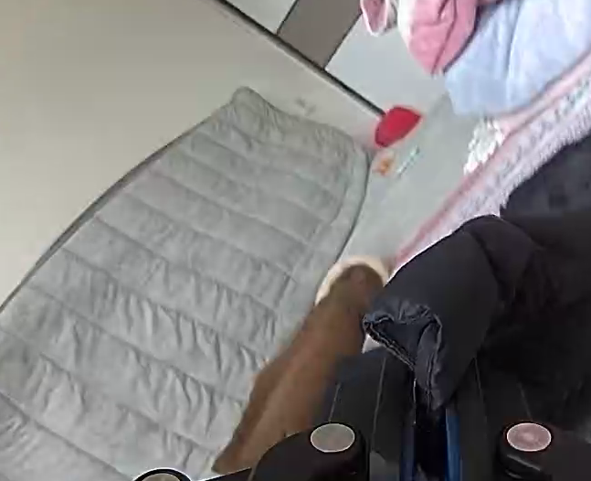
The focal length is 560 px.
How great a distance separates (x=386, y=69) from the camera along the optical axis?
2524 mm

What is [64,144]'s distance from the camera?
5.375 ft

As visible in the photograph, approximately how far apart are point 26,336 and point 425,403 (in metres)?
1.20

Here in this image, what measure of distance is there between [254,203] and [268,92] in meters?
0.79

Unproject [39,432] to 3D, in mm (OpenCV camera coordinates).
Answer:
(-506, 369, 969)

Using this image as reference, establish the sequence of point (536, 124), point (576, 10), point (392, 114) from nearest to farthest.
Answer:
point (576, 10) → point (536, 124) → point (392, 114)

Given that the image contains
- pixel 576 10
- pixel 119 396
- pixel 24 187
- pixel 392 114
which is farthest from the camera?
pixel 392 114

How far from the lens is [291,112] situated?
225.9cm

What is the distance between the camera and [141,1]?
2.41m

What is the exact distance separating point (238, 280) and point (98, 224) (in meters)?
0.40

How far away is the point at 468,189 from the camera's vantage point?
959 millimetres

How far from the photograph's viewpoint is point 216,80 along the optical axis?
7.212 ft

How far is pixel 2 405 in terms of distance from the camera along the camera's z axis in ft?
3.21

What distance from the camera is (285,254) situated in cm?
154.7

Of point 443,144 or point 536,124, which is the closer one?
point 536,124

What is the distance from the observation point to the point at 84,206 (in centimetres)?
149.5

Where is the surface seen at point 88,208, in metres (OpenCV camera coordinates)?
(-0.578, -0.075, 1.496)

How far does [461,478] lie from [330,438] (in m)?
0.02

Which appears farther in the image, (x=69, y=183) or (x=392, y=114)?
(x=392, y=114)

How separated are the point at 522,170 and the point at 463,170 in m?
0.28

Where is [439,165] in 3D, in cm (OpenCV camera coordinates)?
(32.5, -16.8, 124.5)

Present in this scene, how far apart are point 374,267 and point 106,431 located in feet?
2.05

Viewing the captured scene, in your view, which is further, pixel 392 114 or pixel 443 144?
pixel 392 114
